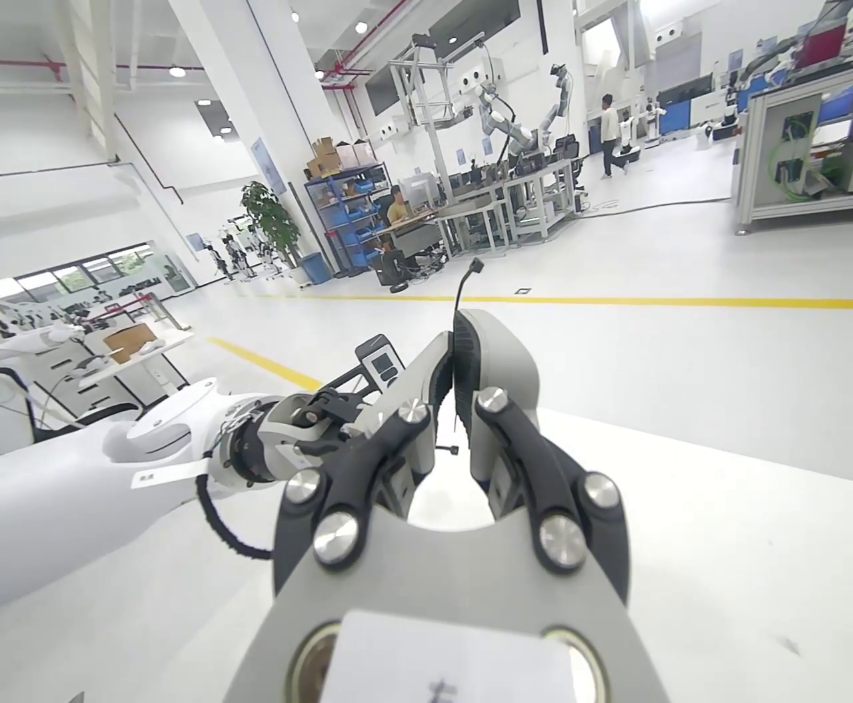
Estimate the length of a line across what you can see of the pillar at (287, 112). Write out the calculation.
Physical size ≈ 143.0 cm
Edge pixels: (240, 138), (323, 94)
Apparent size = √((323 - 240)² + (138 - 94)²) = 94 px
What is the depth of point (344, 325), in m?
3.232
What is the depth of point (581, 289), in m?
2.350
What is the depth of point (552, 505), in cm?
6.2
